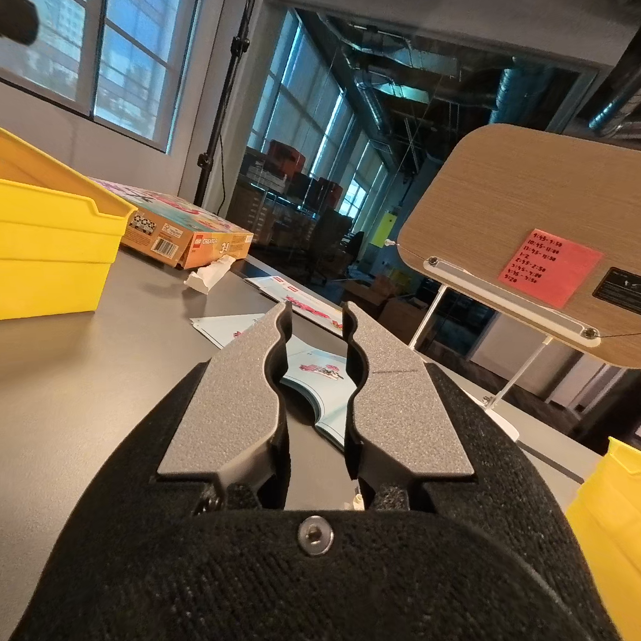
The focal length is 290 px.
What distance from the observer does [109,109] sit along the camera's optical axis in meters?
2.602

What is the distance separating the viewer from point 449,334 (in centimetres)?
422.7

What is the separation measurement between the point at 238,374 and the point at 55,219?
20.8cm

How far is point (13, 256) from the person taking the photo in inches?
7.60

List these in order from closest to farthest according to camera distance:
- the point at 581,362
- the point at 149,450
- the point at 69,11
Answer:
the point at 149,450, the point at 69,11, the point at 581,362

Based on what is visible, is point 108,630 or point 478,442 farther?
point 478,442

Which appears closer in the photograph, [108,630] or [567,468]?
[108,630]

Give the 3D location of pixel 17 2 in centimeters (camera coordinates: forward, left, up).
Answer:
(16.6, 16.4, 17.2)

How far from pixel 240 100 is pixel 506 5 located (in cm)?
237.9

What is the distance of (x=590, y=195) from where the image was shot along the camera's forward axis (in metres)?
0.370

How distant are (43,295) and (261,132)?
468.0 cm

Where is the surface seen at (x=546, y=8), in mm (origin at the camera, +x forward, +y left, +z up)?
(2101, -1540, 2114)

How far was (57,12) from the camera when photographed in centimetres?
211.9

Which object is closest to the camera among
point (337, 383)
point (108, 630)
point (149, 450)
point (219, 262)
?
point (108, 630)

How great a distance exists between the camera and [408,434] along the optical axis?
7.1cm

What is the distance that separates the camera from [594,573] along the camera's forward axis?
197 mm

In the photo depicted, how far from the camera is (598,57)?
80.02 inches

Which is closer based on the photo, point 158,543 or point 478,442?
point 158,543

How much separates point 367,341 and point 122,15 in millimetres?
3695

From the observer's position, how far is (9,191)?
174 mm

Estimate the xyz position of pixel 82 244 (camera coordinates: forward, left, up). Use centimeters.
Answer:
(22.5, 18.0, 5.7)

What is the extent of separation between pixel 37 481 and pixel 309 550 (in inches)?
6.26

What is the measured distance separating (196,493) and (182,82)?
3918 mm
